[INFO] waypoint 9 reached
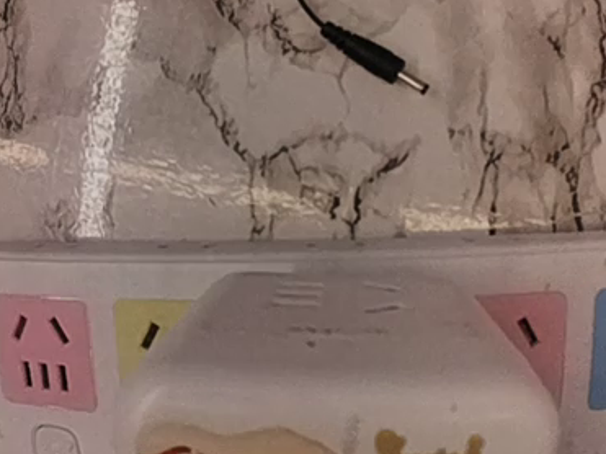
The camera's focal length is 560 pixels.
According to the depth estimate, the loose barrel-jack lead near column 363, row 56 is 6.2 inches from the camera.
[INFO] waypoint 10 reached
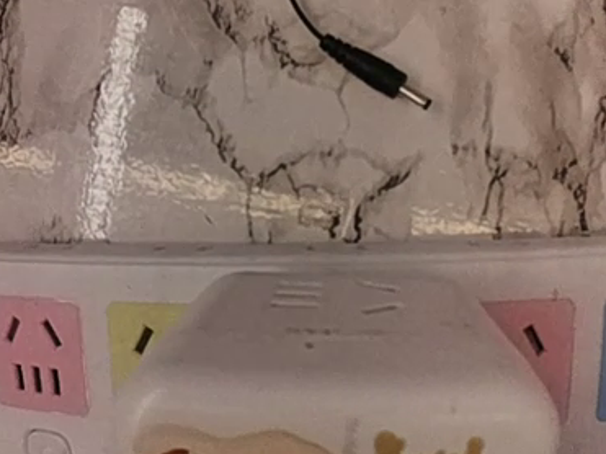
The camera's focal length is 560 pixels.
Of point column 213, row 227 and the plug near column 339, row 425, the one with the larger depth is point column 213, row 227.
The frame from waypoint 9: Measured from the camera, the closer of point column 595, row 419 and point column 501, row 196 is point column 595, row 419.
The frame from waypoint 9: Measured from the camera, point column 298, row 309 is 3.5 inches away.
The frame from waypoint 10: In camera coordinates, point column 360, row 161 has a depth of 6.3 inches.
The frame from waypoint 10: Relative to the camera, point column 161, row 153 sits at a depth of 6.6 inches.
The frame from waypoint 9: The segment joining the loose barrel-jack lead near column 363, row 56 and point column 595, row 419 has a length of 4.8 inches.
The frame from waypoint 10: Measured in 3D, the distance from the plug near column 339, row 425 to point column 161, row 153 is 4.9 inches.
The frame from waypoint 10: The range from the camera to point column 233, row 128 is 6.4 inches.
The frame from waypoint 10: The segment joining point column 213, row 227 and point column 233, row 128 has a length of 1.2 inches.
